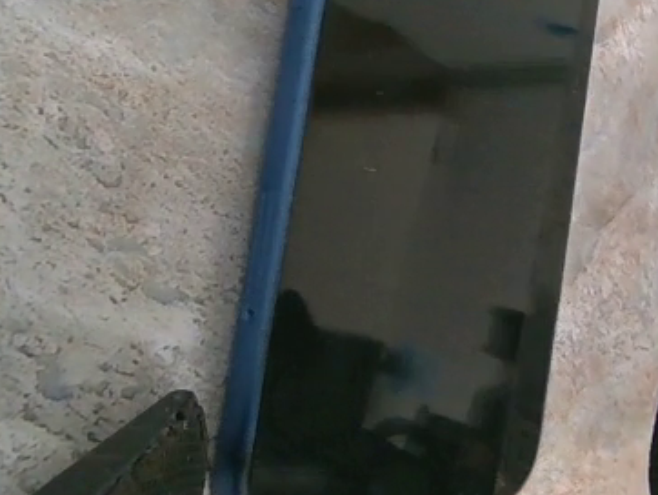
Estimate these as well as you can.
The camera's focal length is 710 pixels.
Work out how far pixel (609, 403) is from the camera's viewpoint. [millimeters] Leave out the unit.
176
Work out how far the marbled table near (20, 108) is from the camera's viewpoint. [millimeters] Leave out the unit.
87
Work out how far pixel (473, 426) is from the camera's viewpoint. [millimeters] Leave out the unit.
131
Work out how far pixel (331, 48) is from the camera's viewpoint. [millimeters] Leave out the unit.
102
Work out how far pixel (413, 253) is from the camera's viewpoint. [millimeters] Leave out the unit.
117
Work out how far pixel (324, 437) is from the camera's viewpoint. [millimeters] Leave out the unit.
110
